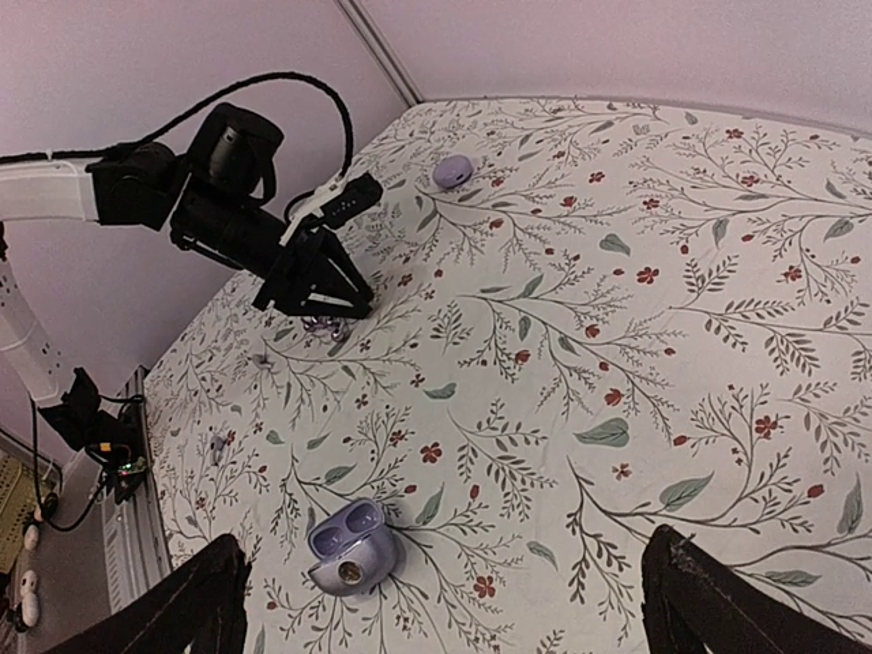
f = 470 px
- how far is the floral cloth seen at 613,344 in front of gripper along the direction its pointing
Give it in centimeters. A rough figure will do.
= 20
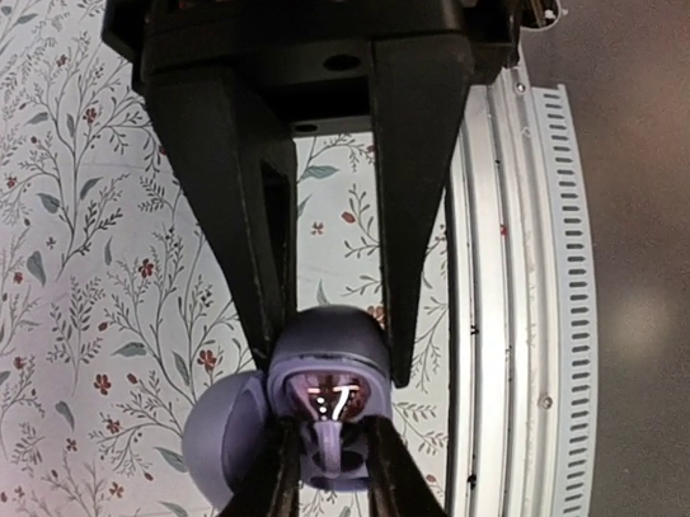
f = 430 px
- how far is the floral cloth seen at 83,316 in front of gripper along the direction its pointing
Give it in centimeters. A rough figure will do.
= 19
